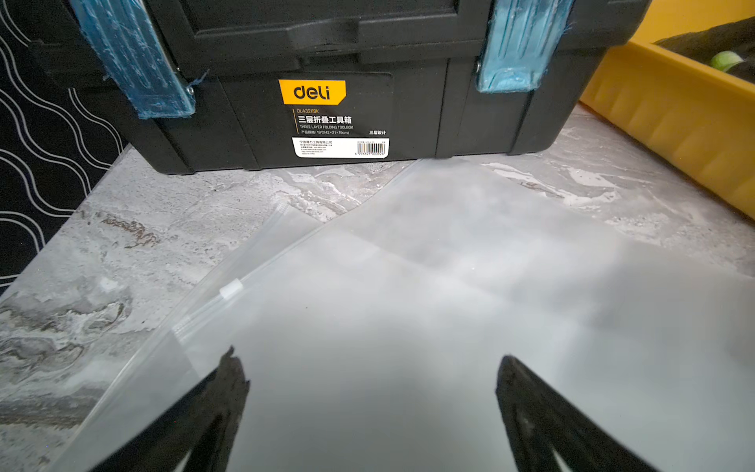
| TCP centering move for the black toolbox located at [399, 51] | 2cm to the right, 10cm up |
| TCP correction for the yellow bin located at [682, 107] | 23cm to the right, 7cm up |
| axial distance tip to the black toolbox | 14cm |
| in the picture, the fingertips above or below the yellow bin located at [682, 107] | below |
